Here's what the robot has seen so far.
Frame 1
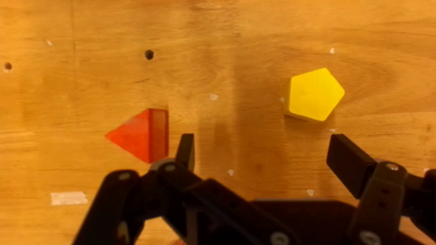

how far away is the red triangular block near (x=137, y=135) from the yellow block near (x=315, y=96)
14.2 cm
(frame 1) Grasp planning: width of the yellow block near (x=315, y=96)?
3.9 cm
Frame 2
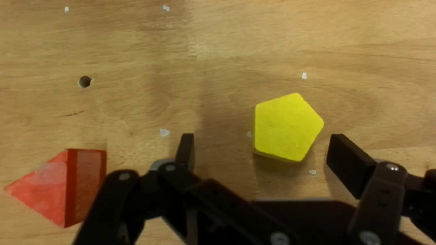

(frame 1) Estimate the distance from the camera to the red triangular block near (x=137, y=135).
20.5 cm
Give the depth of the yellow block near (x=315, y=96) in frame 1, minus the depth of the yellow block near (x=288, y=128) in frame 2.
4.2 cm
